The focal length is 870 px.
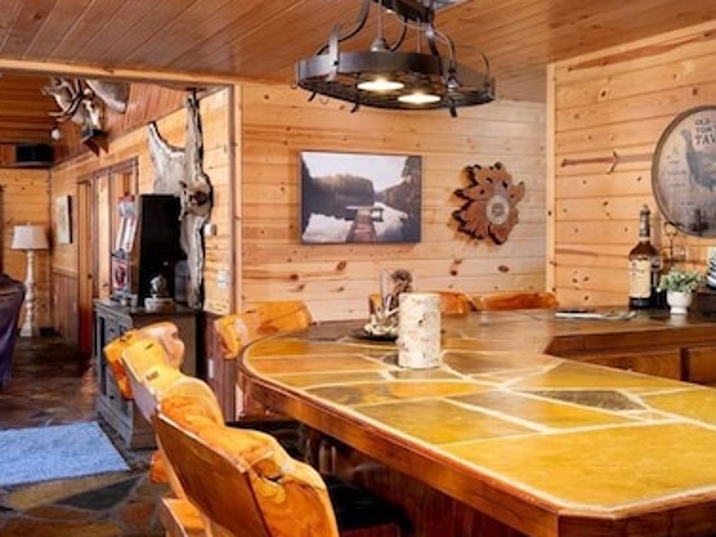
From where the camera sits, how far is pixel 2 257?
12057 millimetres

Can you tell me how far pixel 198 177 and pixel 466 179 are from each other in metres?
1.85

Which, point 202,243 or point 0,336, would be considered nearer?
point 202,243

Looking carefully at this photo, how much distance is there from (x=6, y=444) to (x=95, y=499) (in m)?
1.54

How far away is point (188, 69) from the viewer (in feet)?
16.8

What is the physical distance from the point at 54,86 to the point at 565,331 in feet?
23.5

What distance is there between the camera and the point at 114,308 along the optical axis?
19.9 feet

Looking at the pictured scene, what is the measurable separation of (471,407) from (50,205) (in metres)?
11.5

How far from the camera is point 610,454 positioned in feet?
4.15

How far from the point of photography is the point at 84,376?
8.33m

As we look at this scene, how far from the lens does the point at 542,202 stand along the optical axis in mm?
6489

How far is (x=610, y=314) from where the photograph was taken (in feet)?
12.4

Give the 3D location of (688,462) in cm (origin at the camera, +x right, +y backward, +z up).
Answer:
(47, -122, -28)

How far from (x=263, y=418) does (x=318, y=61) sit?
3.97 feet

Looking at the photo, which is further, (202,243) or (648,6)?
(202,243)

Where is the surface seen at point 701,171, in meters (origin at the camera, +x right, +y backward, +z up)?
(1.61, -4.05, 0.45)

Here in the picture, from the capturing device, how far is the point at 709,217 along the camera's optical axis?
4.02 m

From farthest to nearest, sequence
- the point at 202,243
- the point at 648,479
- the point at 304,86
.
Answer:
the point at 202,243 > the point at 304,86 > the point at 648,479

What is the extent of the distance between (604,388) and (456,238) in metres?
4.35

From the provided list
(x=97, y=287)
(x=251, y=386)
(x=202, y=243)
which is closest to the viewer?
(x=251, y=386)

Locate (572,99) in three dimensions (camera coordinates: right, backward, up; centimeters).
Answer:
(120, -485, 94)

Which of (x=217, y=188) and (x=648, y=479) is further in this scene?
(x=217, y=188)

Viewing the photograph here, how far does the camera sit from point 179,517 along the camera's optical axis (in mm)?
1906
